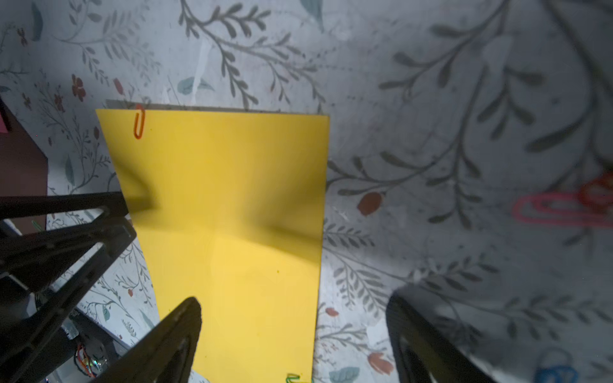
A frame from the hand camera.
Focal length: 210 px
If the gripper must move toward the orange clip at 139,107, should it shift left or right in this view?
[A] right
[B] left
B
Would it be wrong to say the gripper is to the left of the yellow document at 222,177 in the wrist camera image?
[A] yes
[B] no
A
To set a sponge in the opposite half of the image from the orange clip at 139,107, should the robot put it in the left or right half?
[A] right
[B] left
A
